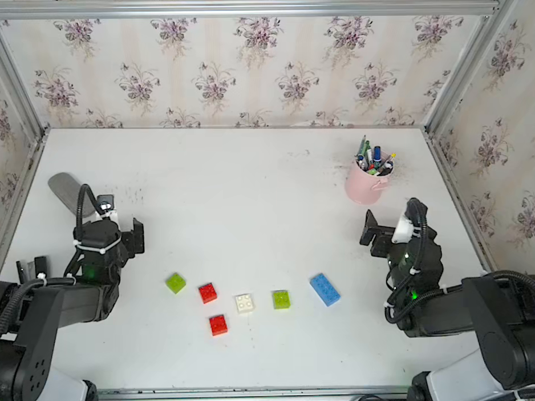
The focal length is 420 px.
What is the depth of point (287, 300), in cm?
87.9
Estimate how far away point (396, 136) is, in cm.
124.1
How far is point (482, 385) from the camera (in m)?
0.532
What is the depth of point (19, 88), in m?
1.111
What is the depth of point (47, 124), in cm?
123.4
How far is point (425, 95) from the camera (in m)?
1.200
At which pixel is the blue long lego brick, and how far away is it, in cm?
(328, 294), 89.5 cm
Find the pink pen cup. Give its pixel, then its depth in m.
(362, 186), 0.991 m
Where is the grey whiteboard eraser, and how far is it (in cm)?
(63, 184), 104.7 cm
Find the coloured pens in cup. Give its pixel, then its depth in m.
(369, 158), 1.027 m
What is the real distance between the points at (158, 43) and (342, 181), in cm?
59.6
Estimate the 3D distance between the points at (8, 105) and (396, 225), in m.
0.995
